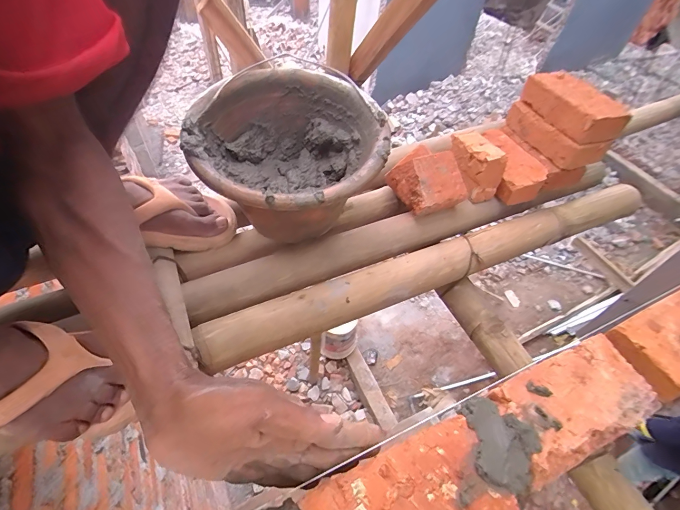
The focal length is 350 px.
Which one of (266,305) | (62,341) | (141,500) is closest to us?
(62,341)

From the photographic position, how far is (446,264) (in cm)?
51.6

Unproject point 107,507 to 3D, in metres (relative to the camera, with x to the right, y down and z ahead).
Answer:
(-0.443, 0.480, 0.664)

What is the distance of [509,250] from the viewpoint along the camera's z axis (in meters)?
0.551

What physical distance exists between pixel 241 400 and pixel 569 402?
0.971ft

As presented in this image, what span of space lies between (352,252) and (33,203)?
363mm

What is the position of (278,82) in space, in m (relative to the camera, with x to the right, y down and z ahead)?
(-0.089, -0.252, 0.509)

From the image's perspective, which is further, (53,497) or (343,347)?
(343,347)

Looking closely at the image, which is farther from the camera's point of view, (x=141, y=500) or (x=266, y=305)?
(x=141, y=500)

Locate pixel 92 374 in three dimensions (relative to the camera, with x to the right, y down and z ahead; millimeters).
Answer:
(-252, 122, 356)

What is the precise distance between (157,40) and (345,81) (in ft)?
0.821

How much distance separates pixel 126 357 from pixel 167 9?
298 mm

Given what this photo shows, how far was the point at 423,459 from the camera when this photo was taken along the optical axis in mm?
282

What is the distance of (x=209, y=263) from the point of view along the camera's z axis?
528mm

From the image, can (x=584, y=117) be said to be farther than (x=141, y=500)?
No

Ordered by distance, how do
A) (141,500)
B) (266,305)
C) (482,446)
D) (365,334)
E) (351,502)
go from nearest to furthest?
(351,502) → (482,446) → (266,305) → (141,500) → (365,334)

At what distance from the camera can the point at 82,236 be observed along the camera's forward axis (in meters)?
0.271

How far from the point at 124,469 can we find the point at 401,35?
1141 mm

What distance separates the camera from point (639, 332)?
1.246 ft

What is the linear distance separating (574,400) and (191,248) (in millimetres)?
487

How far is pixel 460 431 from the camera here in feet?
0.983

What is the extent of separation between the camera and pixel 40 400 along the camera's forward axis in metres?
0.335

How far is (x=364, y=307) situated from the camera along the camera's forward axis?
48.6 centimetres
